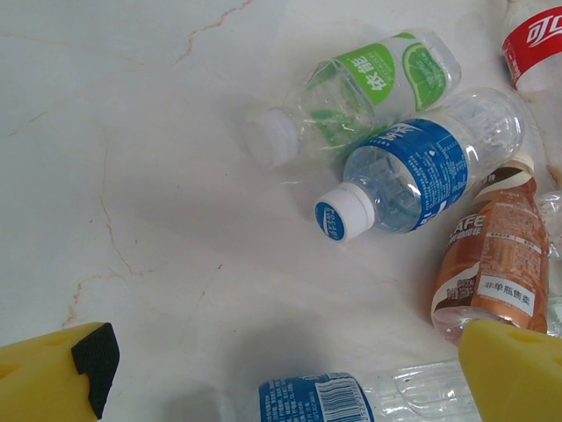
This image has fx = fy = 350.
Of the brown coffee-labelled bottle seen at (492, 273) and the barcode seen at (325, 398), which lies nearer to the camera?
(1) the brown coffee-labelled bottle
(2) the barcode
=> (2)
